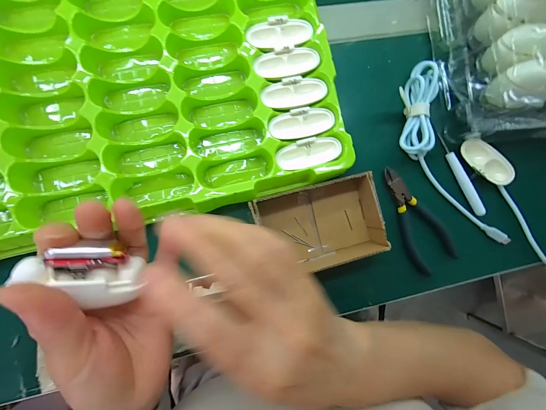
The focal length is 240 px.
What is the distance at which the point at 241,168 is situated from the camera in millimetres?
254

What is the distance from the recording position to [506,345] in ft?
3.330

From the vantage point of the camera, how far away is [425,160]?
275mm

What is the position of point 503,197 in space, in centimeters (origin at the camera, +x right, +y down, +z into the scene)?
(27.5, -1.0, 29.0)

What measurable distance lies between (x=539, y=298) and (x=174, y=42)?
5.150 feet

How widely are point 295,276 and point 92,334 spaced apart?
118 mm

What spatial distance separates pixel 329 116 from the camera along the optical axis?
0.825ft

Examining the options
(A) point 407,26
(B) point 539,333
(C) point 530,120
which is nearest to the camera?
(C) point 530,120

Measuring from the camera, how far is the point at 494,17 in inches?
8.91

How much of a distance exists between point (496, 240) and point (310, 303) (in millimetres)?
280

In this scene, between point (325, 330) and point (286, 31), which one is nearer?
point (325, 330)

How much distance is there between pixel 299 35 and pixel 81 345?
310 millimetres

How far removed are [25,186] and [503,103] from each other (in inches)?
17.36

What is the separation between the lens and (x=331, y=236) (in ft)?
0.867

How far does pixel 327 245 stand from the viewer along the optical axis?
264mm

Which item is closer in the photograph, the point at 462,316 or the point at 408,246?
the point at 408,246

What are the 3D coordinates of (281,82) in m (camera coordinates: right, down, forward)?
(0.009, -0.123, 0.244)

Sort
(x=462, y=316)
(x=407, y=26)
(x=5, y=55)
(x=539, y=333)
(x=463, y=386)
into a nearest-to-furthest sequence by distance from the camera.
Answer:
(x=463, y=386)
(x=5, y=55)
(x=407, y=26)
(x=462, y=316)
(x=539, y=333)

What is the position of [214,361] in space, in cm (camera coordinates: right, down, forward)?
(-2.4, 6.5, 10.1)

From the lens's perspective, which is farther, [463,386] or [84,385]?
[463,386]

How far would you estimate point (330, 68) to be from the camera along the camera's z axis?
9.51 inches

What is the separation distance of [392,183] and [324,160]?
8.4cm

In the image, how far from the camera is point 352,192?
0.871 feet
